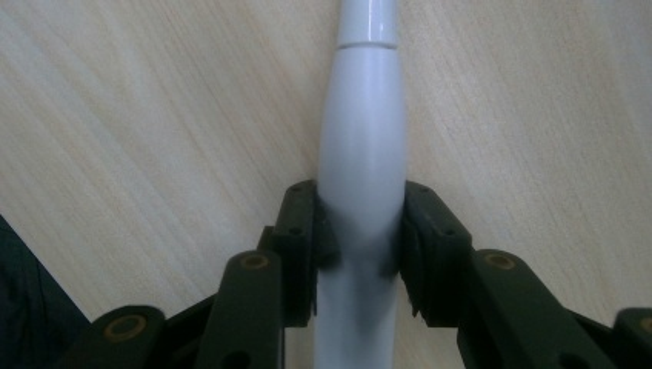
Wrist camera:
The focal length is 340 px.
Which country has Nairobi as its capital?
Kenya
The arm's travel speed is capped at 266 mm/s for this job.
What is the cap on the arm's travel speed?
The arm's travel speed is capped at 266 mm/s.
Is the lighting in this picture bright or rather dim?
Rather dim
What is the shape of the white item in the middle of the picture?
It is long and rounded, with a gentle bulge along its length.
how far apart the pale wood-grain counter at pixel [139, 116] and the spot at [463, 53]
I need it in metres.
0.104 m
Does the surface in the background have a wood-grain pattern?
Yes, it does.
